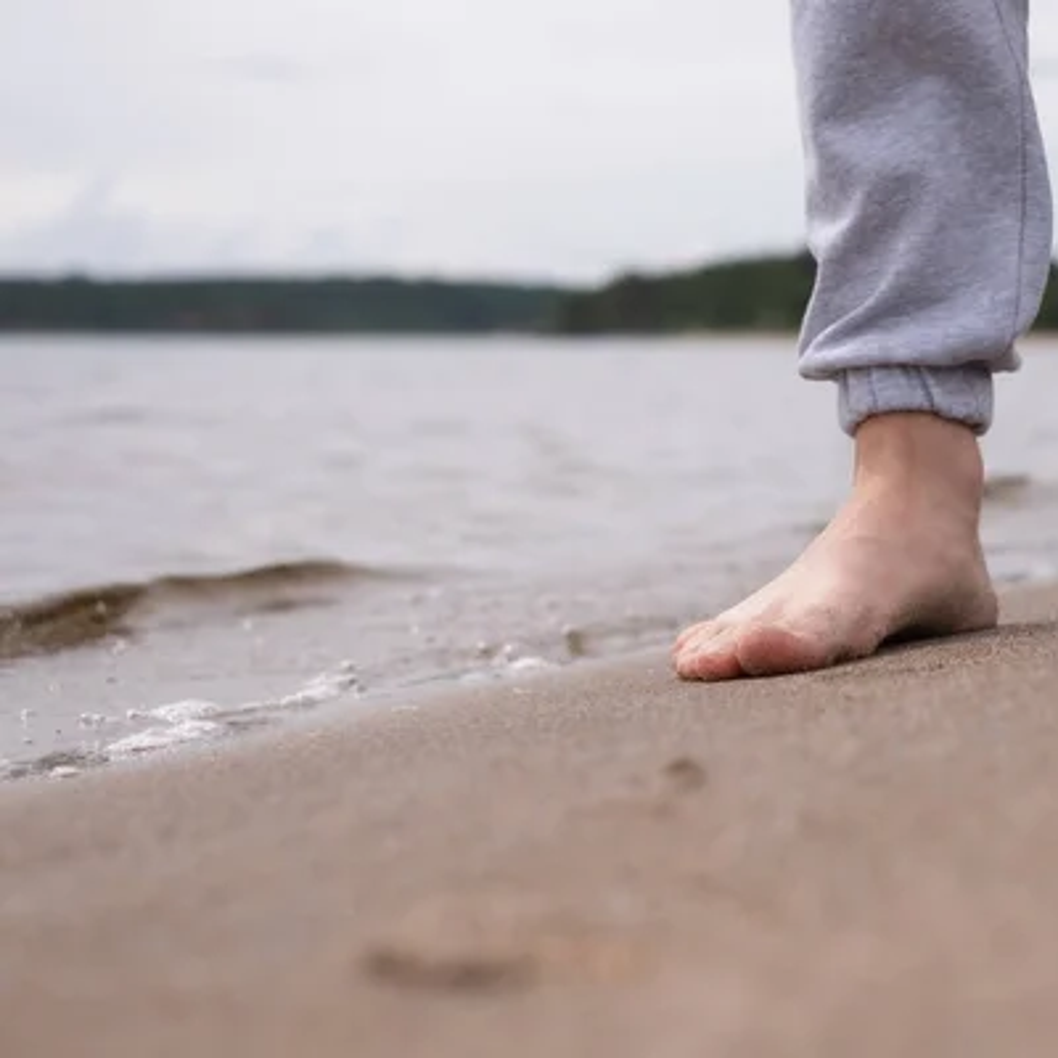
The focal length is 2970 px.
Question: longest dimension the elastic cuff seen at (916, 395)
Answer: 0.09 meters

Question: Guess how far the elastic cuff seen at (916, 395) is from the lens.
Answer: 1.77 meters

